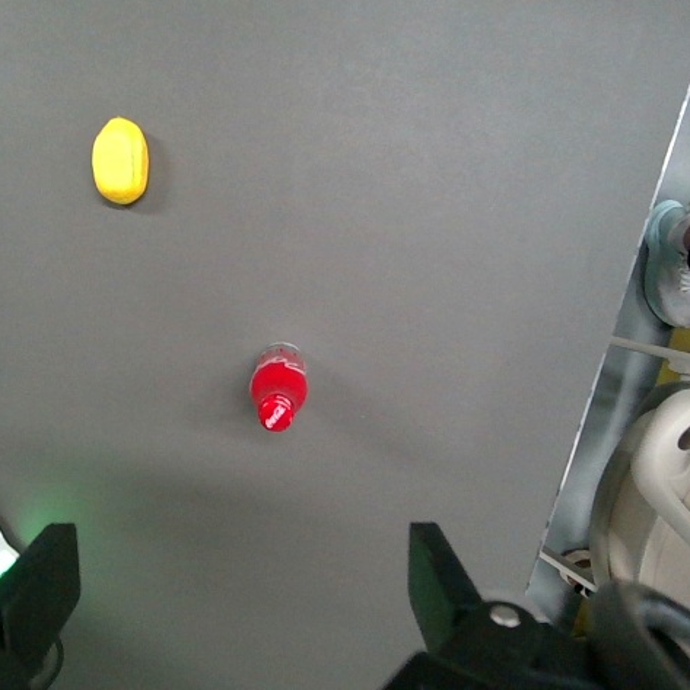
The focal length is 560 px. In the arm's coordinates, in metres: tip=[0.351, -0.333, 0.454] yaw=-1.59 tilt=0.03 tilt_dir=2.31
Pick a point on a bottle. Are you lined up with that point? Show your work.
Bottle: at (280, 377)
Spot straight below the gripper: (274, 327)
Gap right in the picture ≈ 0.008 m
Gap up in the picture ≈ -0.027 m
Picture right, in the arm's axes = (cos(yaw), sin(yaw)) = (cos(-1.59), sin(-1.59)) = (-0.019, -1.000)
Picture up, in the arm's axes = (-sin(yaw), cos(yaw)) = (1.000, -0.019)
Move = gap right × picture right + gap up × picture up = 0.008 × (-0.019, -1.000) + (-0.027) × (1.000, -0.019) = (-0.027, -0.007) m
Goal = tip + move = (0.351, -0.333) + (-0.027, -0.007) = (0.324, -0.340) m
Length of the move = √((-0.027)² + (-0.007)²) = 0.028 m
Lined up (within 0.02 m)? 0.028 ≥ 0.02, so no
